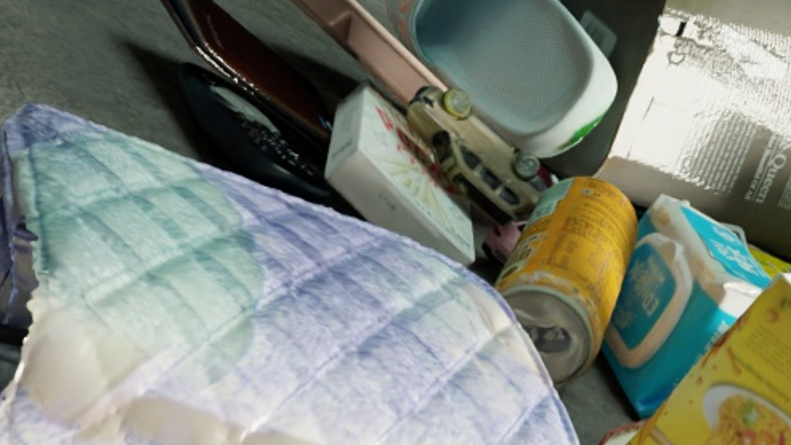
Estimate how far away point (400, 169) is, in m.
0.787
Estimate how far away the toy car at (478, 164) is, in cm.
80.5
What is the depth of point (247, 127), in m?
0.719
